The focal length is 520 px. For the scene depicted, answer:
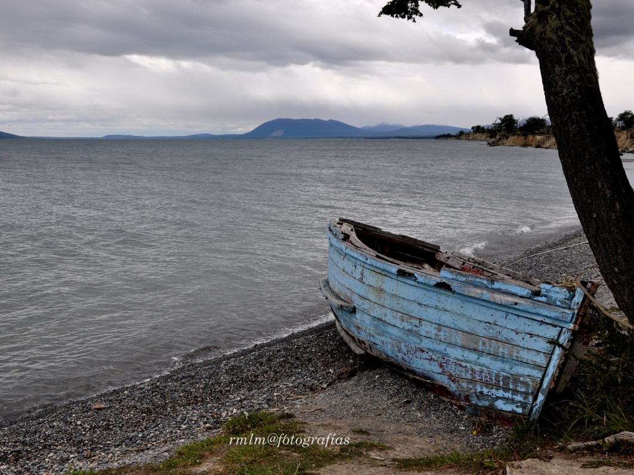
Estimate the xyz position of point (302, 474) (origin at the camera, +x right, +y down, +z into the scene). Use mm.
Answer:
(-156, 2458, 5416)

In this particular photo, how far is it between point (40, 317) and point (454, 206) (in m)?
28.9

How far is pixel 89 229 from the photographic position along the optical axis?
87.1ft

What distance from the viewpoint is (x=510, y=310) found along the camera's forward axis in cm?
636

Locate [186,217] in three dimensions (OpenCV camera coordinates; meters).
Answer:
(-7.76, -1.17, 30.85)

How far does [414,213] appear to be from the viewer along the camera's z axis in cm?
3342

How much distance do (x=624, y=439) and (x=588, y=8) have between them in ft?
15.4

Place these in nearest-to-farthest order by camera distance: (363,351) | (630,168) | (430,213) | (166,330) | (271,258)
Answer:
1. (363,351)
2. (166,330)
3. (271,258)
4. (430,213)
5. (630,168)

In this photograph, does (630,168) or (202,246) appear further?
(630,168)

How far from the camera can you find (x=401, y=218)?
103 feet

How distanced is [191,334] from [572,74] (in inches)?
414

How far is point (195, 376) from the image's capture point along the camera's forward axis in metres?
10.5

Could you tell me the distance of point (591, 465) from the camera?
16.5 ft

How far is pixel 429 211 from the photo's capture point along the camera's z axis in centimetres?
3428

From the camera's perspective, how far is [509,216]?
107 ft

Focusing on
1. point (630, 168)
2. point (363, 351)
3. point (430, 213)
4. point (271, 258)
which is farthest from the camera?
point (630, 168)

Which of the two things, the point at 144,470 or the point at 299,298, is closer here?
the point at 144,470

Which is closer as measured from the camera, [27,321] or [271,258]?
[27,321]

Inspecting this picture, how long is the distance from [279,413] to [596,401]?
4.14 m

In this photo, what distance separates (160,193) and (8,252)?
2225cm

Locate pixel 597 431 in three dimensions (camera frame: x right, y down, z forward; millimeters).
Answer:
(3014, 2089, 5730)

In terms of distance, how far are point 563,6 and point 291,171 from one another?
65.1 meters

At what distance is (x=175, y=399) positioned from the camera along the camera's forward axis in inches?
366
